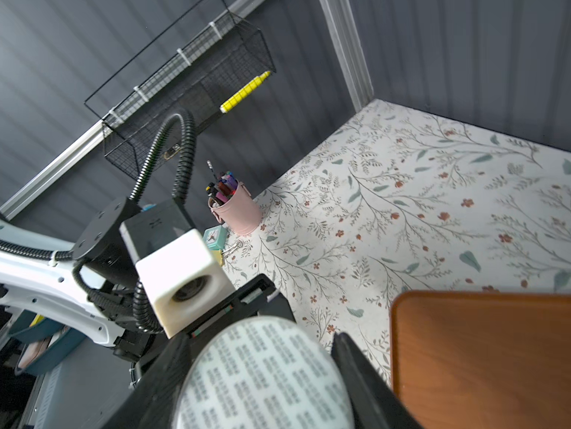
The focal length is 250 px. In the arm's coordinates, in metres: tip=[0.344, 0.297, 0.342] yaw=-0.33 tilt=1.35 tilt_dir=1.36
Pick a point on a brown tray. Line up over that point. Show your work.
Brown tray: at (504, 363)
Where the gripper would land: (266, 349)
Gap right in the image ≈ 0.134 m
Gap up in the image ≈ 0.067 m, after correcting for the viewing angle (in raw pixels, the point is below the landing spot)
Image right, in the arm's axes = (cos(yaw), sin(yaw)) = (cos(-0.33), sin(-0.33)) = (0.946, -0.324)
Image up, in the arm's axes = (-sin(yaw), cos(yaw)) = (0.324, 0.946)
Move = gap right × image right + gap up × image up = 0.134 × (0.946, -0.324) + 0.067 × (0.324, 0.946) = (0.148, 0.020) m
New position = tip + move = (0.344, 0.297) + (0.148, 0.020) = (0.492, 0.317) m
Length of the move = √(0.148² + 0.020²) = 0.149 m
Lined up already (within 0.02 m)? 0.149 ≥ 0.02, so no
